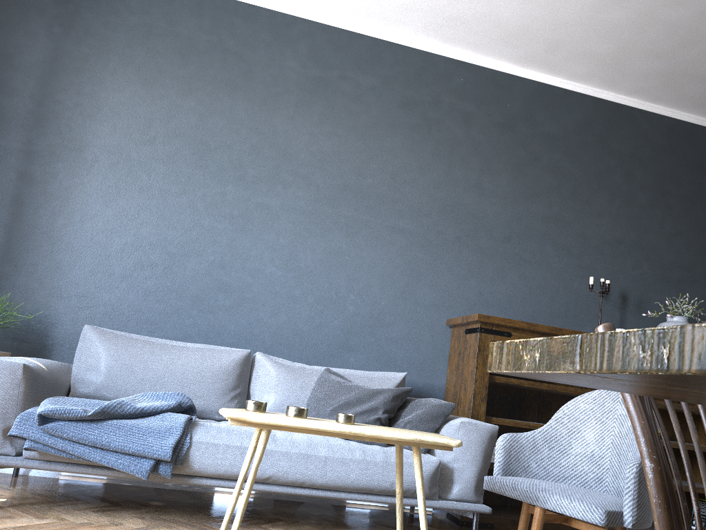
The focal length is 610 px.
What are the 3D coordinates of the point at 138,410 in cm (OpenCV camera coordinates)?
(-91, 57, 258)

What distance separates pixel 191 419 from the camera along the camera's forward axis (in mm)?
2727

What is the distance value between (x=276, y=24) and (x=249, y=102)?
56 centimetres

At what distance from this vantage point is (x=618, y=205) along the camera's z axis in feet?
14.1

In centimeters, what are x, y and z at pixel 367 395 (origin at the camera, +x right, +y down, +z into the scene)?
(7, 59, 299)

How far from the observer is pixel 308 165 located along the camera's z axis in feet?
12.5

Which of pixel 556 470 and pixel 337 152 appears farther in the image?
pixel 337 152

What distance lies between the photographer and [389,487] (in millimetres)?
2661

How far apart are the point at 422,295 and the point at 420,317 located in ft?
0.46

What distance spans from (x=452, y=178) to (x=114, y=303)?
7.31ft

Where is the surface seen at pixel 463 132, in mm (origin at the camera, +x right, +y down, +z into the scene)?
(741, -950, 4096)

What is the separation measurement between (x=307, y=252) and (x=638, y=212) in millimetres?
2405

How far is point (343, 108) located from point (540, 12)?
131 centimetres

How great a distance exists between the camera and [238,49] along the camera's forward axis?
150 inches

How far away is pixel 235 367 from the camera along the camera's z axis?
318cm

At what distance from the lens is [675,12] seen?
137 inches

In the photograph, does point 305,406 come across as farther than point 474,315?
No

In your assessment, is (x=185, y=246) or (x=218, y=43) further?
(x=218, y=43)

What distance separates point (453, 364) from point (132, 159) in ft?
7.41

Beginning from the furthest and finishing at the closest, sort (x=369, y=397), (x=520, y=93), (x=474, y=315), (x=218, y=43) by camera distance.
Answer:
(x=520, y=93) → (x=218, y=43) → (x=474, y=315) → (x=369, y=397)

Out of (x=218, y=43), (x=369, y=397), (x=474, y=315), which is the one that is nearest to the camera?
(x=369, y=397)

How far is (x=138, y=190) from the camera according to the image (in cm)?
353

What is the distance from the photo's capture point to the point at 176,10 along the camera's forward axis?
3.74 m
